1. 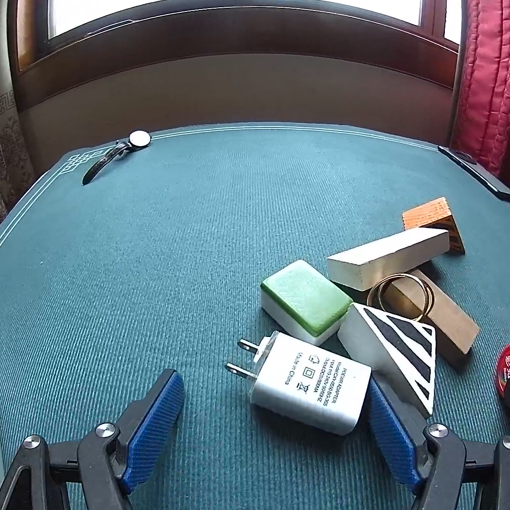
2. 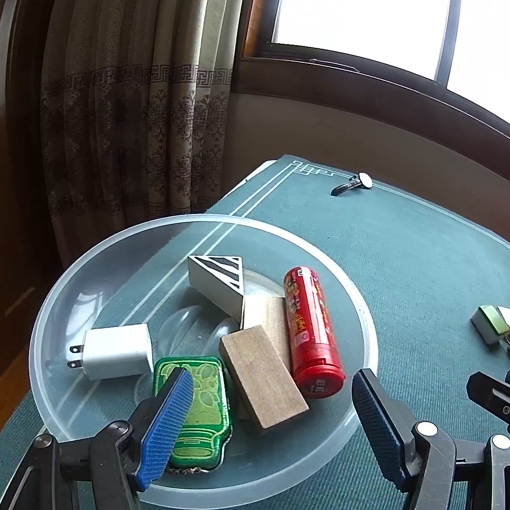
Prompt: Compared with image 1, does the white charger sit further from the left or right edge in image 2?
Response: Right.

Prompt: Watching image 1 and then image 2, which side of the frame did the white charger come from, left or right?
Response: Right.

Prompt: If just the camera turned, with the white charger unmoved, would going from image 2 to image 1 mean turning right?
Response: No.

